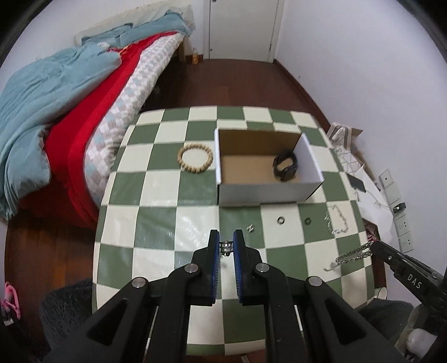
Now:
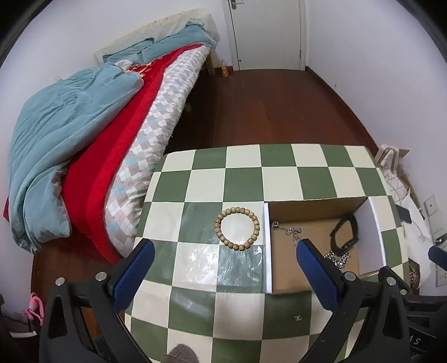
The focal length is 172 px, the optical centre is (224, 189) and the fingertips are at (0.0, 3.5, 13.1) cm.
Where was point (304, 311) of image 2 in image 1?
[256, 223]
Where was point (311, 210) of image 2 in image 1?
[255, 142]
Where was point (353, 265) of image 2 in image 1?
[294, 184]
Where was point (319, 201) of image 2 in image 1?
[258, 131]
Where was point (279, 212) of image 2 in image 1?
[228, 140]
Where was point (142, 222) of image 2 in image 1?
[117, 161]
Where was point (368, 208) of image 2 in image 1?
[303, 142]
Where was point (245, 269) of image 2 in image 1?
[202, 188]
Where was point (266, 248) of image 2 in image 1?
[216, 162]
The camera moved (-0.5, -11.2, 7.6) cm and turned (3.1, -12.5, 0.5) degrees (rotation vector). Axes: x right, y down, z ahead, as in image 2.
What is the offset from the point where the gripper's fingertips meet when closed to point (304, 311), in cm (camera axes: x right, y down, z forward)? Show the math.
Match in image 1: (256, 223)
Lens distortion: too large to triangulate
Depth ~ 19.1 cm
Right of the camera ~ 12.0 cm
Down from the camera ~ 18.5 cm
Offset = (right, down, depth) - fingertips = (12.0, 18.5, 19.1) - (0.0, 3.5, 13.1) = (12.0, 15.0, 6.0) cm
Between the fingers? no
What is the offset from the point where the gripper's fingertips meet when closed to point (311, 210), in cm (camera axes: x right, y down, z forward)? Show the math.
Match in image 1: (255, 142)
Lens distortion: too large to triangulate
Depth ~ 23.6 cm
Right of the camera ~ 13.1 cm
Down from the camera ~ 3.1 cm
Offset = (right, down, depth) - fingertips = (13.1, 3.1, 23.6) - (0.0, 3.5, 13.1) = (13.1, -0.4, 10.5) cm
Between the fingers? no
